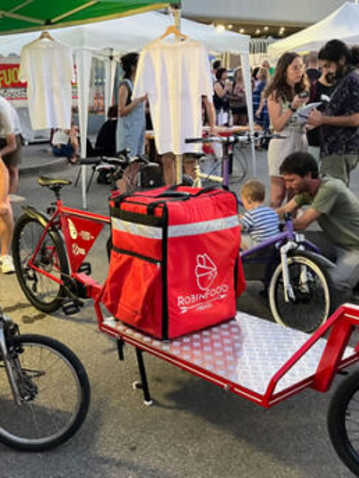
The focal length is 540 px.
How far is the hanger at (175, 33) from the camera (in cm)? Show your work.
Edges: (159, 36), (187, 38)
True size ~ 27.3 cm
Apparent size = sqrt((187 - 159)**2 + (38 - 36)**2) = 28 px
Distance = focal length * true size / apparent size = 540 * 27.3 / 28 = 526.5 cm
